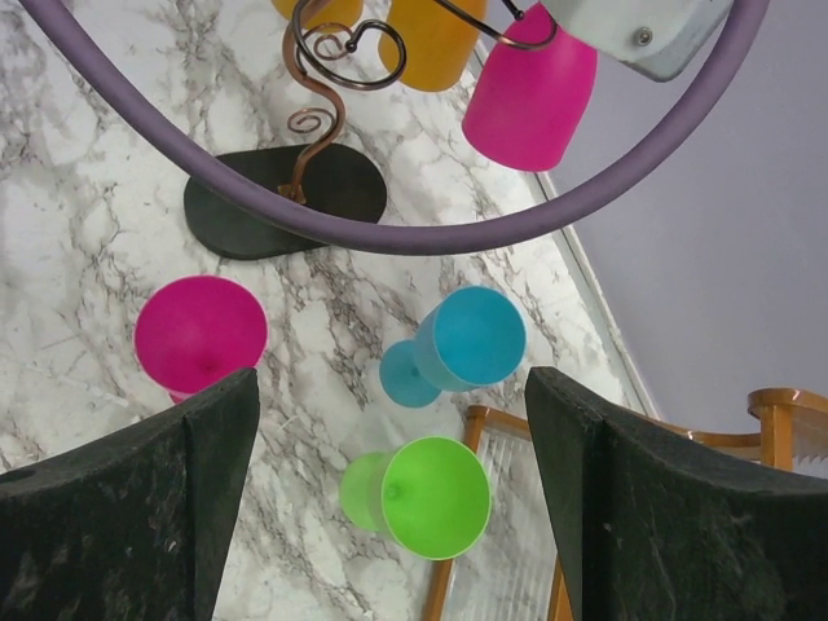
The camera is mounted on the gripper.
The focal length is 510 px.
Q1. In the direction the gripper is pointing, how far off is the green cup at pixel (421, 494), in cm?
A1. 7.8 cm.

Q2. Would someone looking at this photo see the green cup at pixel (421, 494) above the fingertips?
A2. No.

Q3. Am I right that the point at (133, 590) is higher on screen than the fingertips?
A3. No.

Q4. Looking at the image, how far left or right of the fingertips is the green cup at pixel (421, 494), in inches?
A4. Right: 0.5 in.

